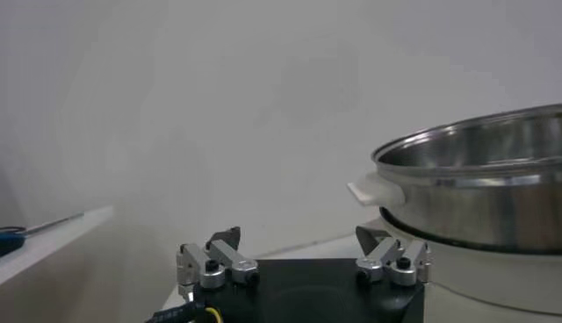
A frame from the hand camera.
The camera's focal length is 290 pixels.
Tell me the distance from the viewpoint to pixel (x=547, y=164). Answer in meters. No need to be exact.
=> Roughly 0.20 meters.
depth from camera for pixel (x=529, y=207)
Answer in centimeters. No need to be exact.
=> Somewhere near 21 centimeters.
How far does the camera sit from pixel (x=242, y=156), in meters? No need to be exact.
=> Approximately 0.62 meters.
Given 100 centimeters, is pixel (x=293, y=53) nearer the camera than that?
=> yes
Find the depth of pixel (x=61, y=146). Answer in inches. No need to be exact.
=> Roughly 24 inches.
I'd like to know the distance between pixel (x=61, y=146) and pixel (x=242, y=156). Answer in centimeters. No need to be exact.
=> It comes to 38 centimeters.
